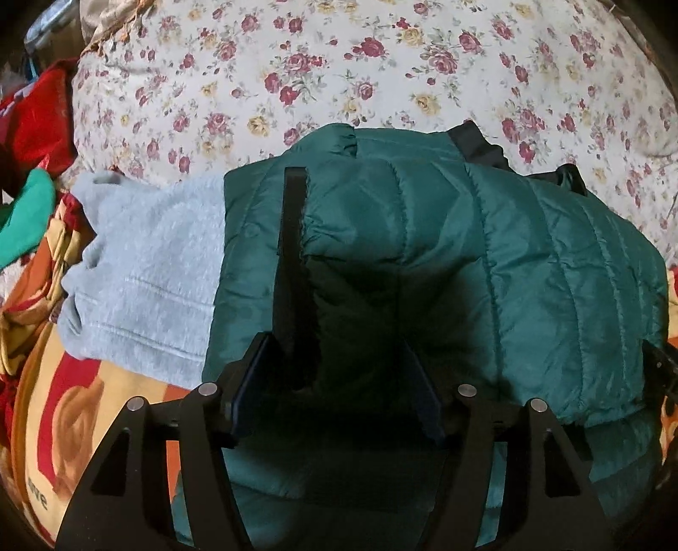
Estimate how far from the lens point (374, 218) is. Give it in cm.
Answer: Approx. 11.5 cm.
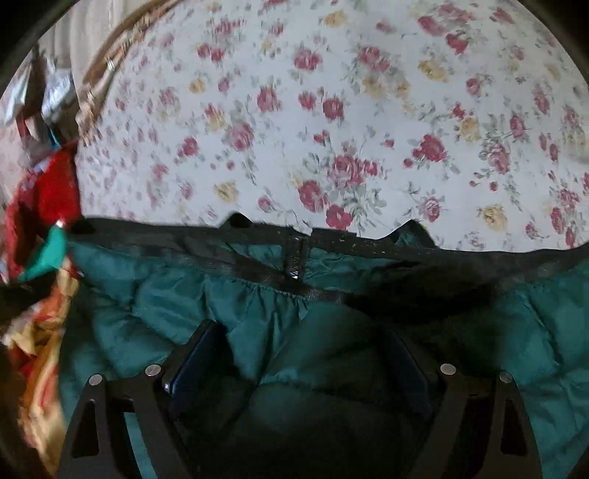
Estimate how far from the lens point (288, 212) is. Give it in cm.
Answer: Approx. 19.6 cm.
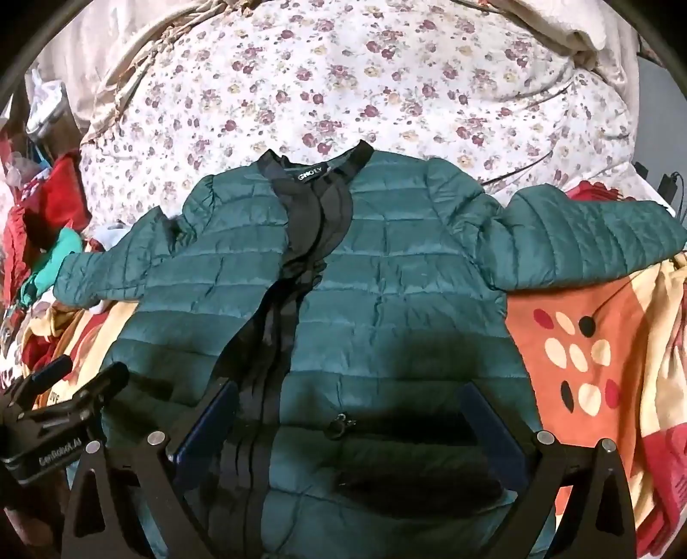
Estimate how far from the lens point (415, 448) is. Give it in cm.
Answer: Approx. 14.6 cm.
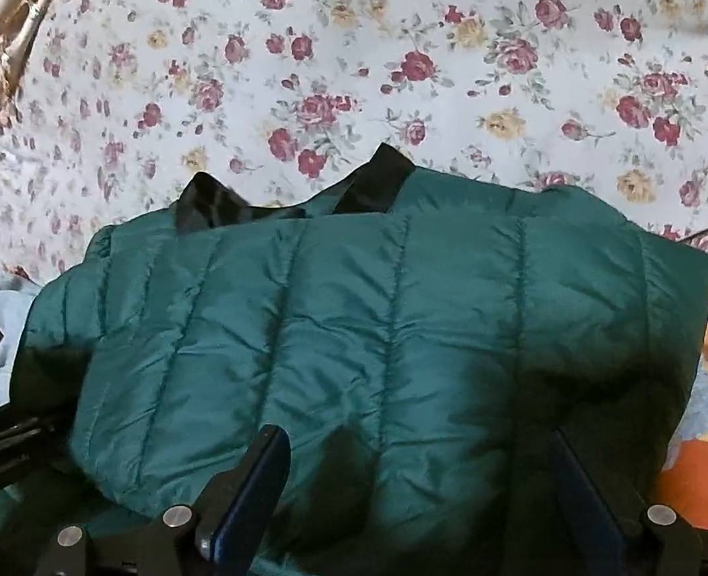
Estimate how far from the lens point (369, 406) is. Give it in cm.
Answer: Approx. 14.4 cm.
